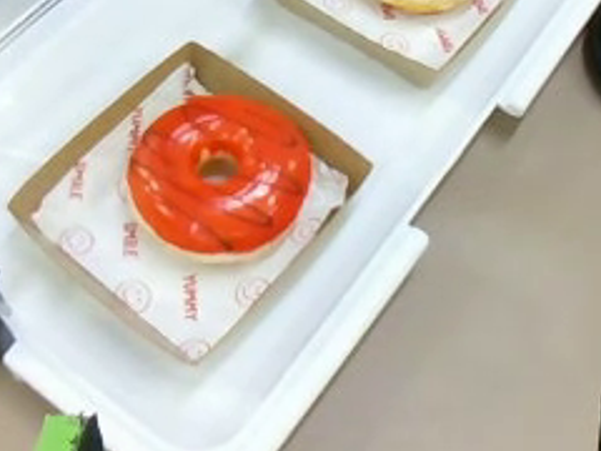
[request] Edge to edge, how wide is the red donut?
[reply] Approx. 8.8 centimeters
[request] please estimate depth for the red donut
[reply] Approx. 46.7 centimeters
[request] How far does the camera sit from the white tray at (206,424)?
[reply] Approx. 41.8 centimeters
